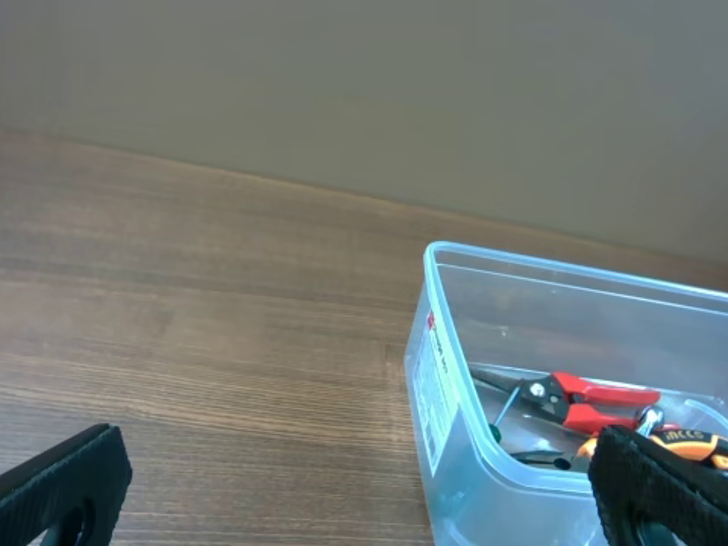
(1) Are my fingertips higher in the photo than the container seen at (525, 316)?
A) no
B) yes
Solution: A) no
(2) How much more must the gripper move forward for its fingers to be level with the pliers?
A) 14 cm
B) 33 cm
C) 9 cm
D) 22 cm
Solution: D) 22 cm
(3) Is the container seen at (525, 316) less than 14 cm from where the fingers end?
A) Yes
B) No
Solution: B) No
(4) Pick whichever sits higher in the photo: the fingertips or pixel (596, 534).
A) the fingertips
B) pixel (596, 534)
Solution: A) the fingertips
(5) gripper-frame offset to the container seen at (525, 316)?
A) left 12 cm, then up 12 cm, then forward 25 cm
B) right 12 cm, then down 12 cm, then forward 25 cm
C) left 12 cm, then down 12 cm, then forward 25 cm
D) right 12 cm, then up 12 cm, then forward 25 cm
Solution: B) right 12 cm, then down 12 cm, then forward 25 cm
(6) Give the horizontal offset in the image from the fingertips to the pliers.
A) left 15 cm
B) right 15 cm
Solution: B) right 15 cm
